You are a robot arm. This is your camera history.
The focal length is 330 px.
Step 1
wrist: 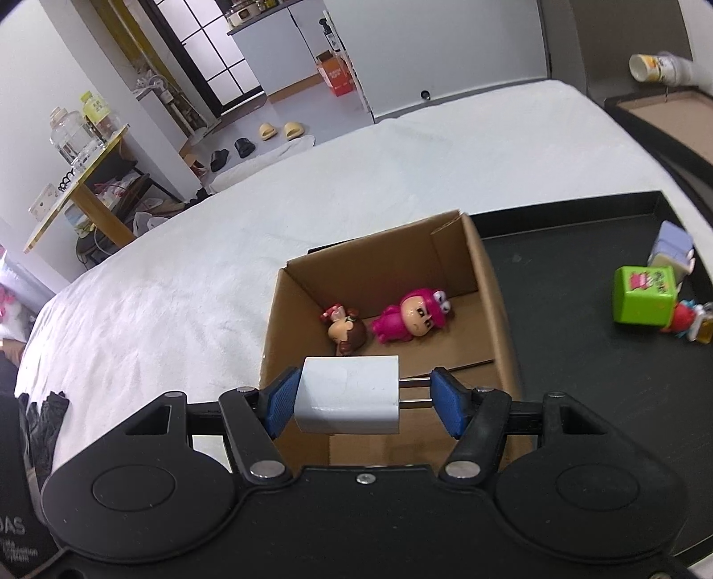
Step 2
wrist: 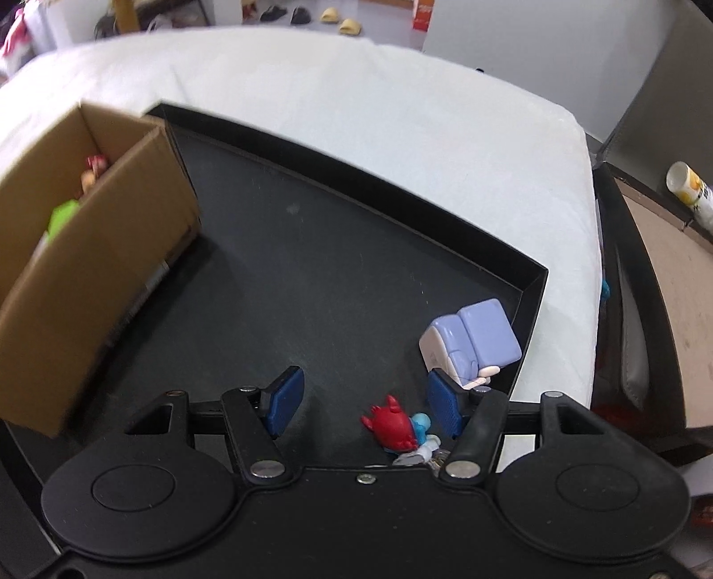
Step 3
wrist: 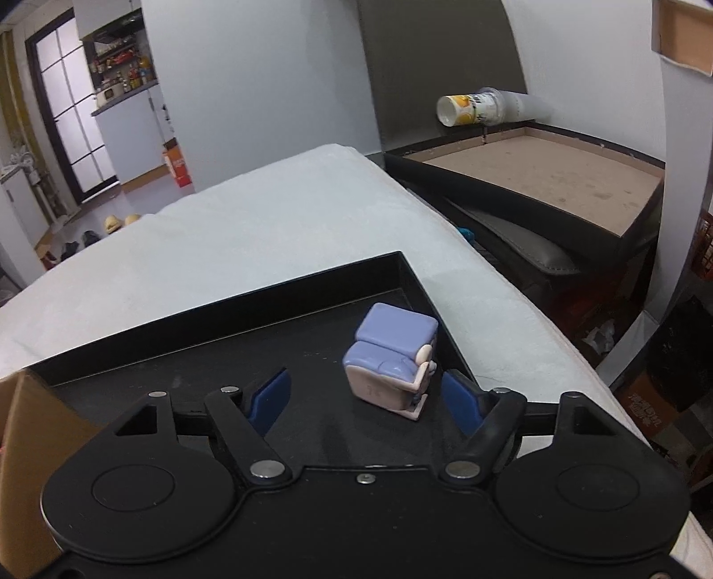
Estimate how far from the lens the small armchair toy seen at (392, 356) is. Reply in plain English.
The range from the camera to the small armchair toy seen at (392, 356) is 15.7 centimetres.
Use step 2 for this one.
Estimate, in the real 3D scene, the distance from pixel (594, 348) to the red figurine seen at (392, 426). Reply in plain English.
The estimated distance from the red figurine seen at (392, 426) to pixel (594, 348) is 17.5 centimetres.
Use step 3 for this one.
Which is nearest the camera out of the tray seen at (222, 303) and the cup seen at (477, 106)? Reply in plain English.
Comparing the tray seen at (222, 303) and the cup seen at (477, 106), the smaller distance from the camera belongs to the tray.
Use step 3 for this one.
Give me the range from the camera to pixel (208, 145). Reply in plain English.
Pixel (208, 145) is at a depth of 117.1 centimetres.
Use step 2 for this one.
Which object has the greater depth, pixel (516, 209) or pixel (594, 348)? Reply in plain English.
Of pixel (516, 209) and pixel (594, 348), the more distant from the viewpoint is pixel (516, 209).
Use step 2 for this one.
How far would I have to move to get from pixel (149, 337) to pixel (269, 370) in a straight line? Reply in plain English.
A straight line from pixel (149, 337) to pixel (269, 370) would be 8.9 centimetres long.
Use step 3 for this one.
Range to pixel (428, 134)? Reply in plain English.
The depth of pixel (428, 134) is 56.1 centimetres.
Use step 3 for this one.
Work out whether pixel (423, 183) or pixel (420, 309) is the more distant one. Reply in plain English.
Comparing how far pixel (423, 183) and pixel (420, 309) are from the camera, the farther is pixel (423, 183).
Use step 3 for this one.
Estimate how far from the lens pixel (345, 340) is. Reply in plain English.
Relative to the camera, pixel (345, 340) sits at a depth of 21.6 centimetres.
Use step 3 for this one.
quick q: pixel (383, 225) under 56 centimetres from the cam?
yes
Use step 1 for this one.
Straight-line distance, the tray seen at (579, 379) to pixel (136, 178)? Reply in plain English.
Measured in 3D, the distance from the tray seen at (579, 379) to pixel (136, 178) is 169.8 centimetres.
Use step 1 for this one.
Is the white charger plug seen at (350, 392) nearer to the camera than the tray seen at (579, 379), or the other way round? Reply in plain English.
Between the white charger plug seen at (350, 392) and the tray seen at (579, 379), the nearer to the camera turns out to be the white charger plug.
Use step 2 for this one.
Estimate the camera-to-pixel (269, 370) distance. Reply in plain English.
Pixel (269, 370) sits 18.6 centimetres from the camera.
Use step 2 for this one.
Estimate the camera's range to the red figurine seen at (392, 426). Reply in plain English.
The red figurine seen at (392, 426) is at a depth of 15.6 centimetres.
